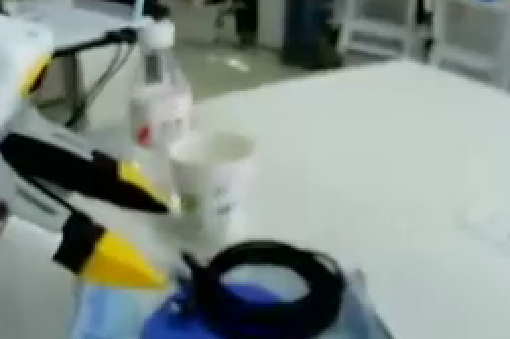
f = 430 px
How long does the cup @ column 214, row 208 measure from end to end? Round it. about 4 in
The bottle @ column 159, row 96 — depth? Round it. about 15 in
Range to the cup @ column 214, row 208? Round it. about 14 in
